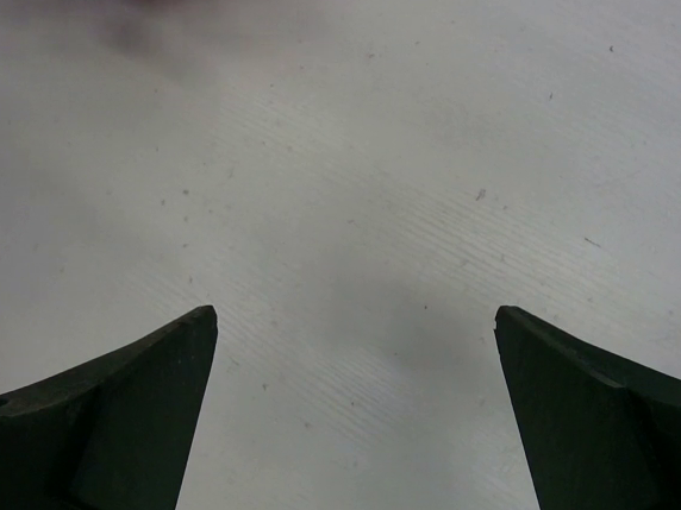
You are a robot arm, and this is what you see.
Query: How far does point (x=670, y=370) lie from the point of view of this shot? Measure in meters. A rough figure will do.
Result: 0.23 m
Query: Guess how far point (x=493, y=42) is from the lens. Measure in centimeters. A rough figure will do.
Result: 25 cm
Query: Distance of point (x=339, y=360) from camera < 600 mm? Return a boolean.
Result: True
